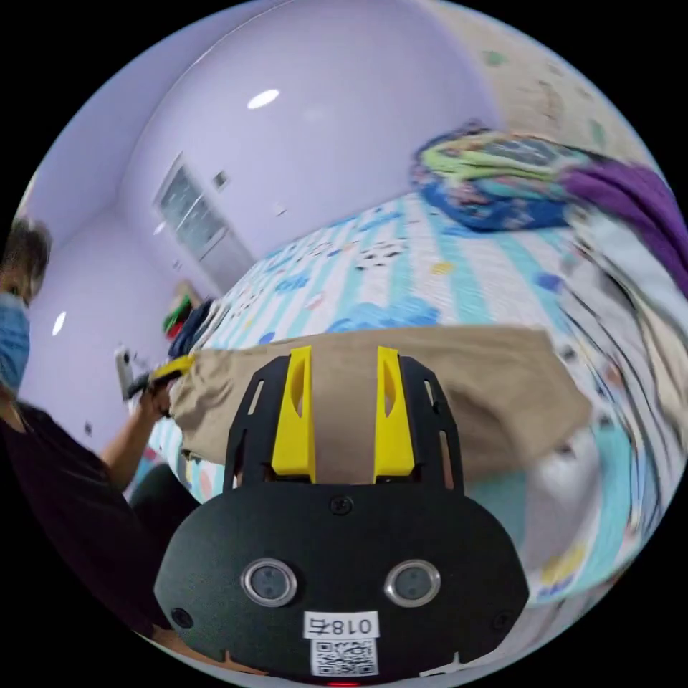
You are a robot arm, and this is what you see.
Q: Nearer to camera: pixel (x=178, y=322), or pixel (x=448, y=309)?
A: pixel (x=448, y=309)
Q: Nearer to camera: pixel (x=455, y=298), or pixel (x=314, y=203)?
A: pixel (x=455, y=298)
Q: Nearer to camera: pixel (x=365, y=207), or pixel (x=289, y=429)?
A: pixel (x=289, y=429)
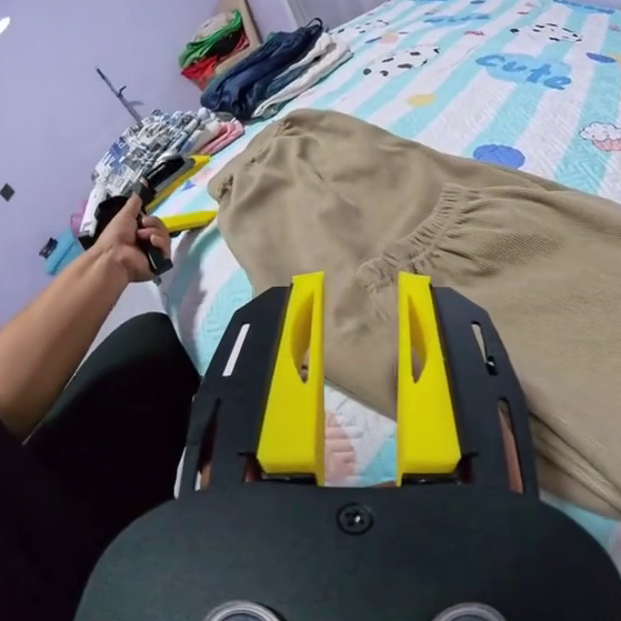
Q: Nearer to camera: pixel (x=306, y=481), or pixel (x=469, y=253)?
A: pixel (x=306, y=481)
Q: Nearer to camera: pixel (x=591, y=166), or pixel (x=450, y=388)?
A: pixel (x=450, y=388)
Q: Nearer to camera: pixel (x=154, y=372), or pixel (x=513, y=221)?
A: pixel (x=513, y=221)
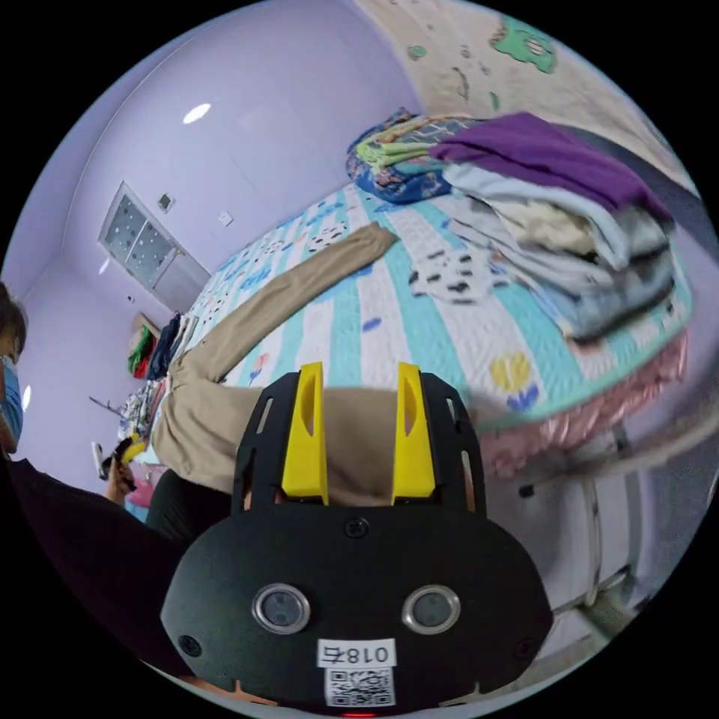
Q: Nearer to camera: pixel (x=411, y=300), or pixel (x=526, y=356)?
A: pixel (x=526, y=356)
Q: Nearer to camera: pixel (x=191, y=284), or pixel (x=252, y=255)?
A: pixel (x=252, y=255)
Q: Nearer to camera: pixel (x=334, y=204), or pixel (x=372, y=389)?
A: pixel (x=372, y=389)
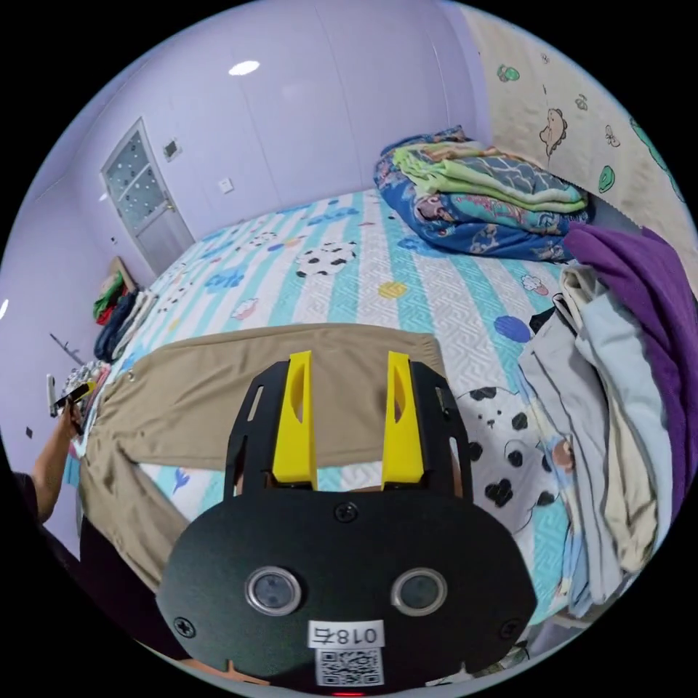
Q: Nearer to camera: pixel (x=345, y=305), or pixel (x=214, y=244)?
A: pixel (x=345, y=305)
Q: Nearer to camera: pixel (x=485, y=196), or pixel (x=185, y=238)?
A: pixel (x=485, y=196)
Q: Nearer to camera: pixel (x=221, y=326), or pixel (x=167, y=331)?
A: pixel (x=221, y=326)
